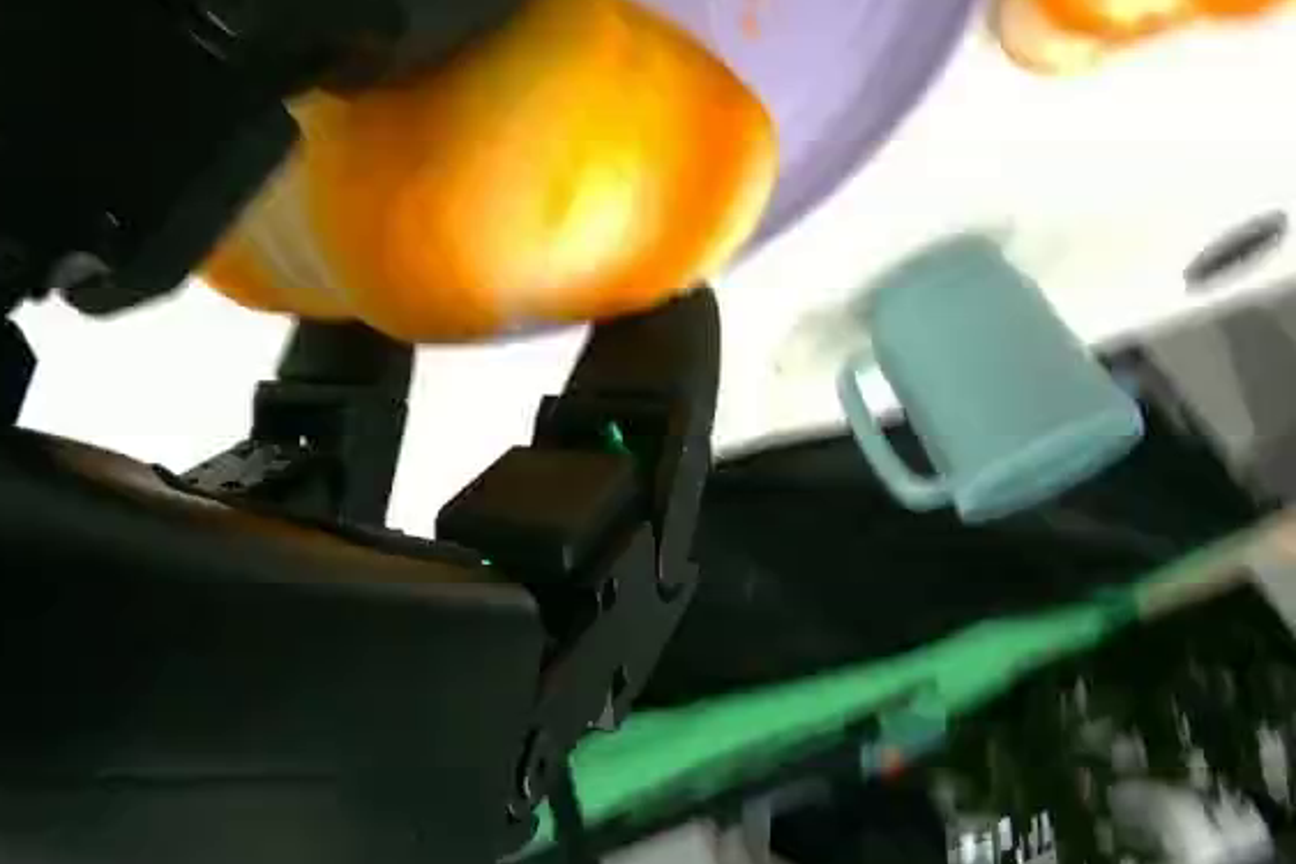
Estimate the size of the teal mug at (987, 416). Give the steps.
Actual size ≈ 11.7 cm
Edge pixels: (874, 285), (1053, 493)
Size in the image = sqrt((1053 - 874)^2 + (493 - 285)^2) = 274 px
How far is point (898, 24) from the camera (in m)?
0.227
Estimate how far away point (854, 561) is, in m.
0.747
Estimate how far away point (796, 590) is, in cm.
72.9
